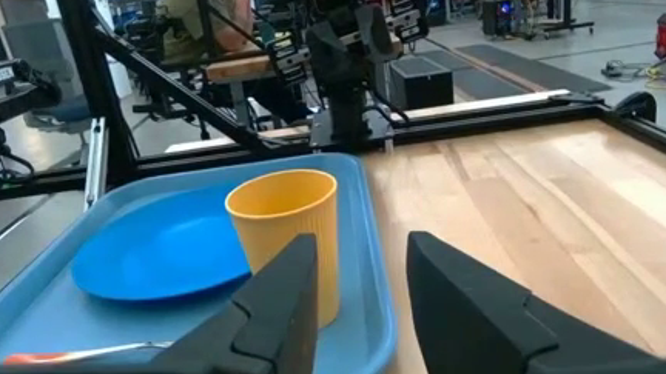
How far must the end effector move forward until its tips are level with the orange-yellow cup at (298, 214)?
20 centimetres

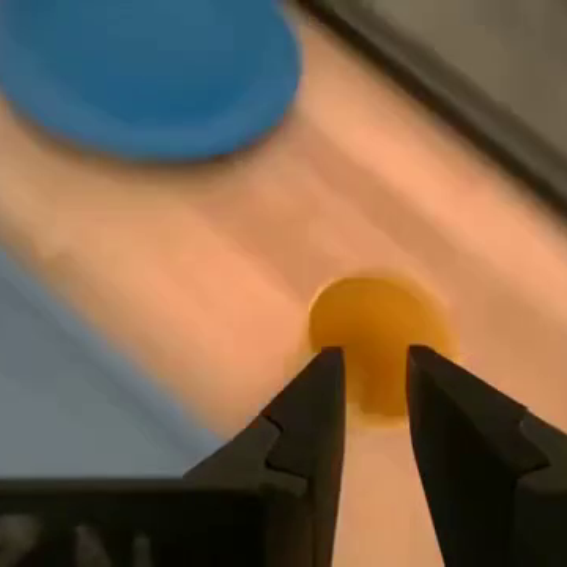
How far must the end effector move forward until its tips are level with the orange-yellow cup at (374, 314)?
17 centimetres

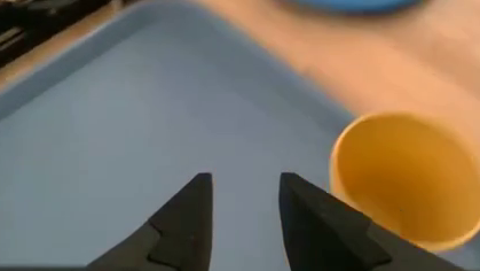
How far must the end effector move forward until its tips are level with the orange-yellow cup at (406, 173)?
12 centimetres

